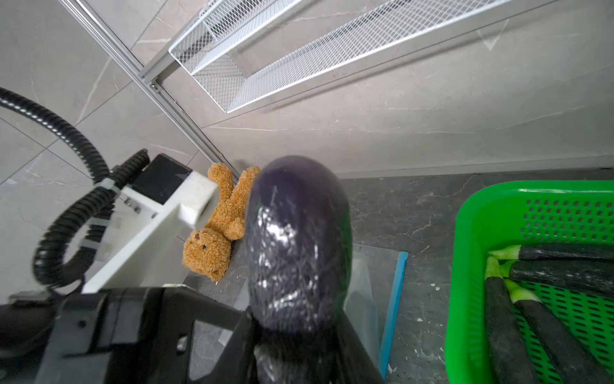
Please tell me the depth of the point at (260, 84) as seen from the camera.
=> 39.3 cm
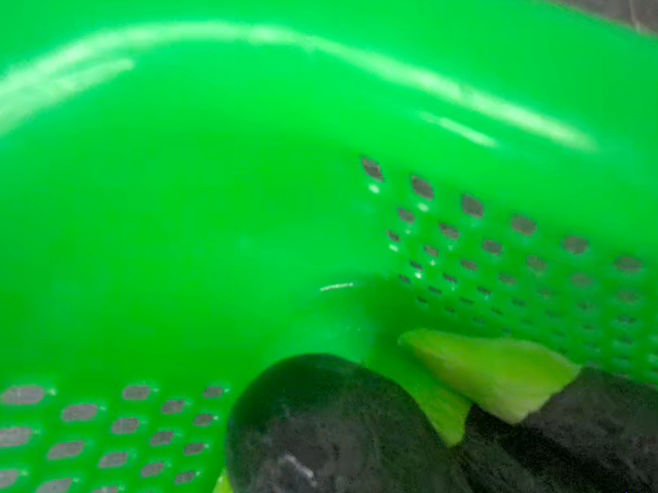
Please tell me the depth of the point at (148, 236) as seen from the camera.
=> 9.1 cm
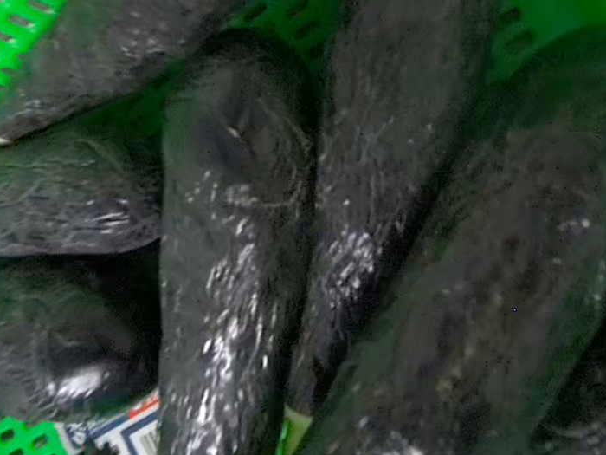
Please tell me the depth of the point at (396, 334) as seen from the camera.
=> 10.6 cm
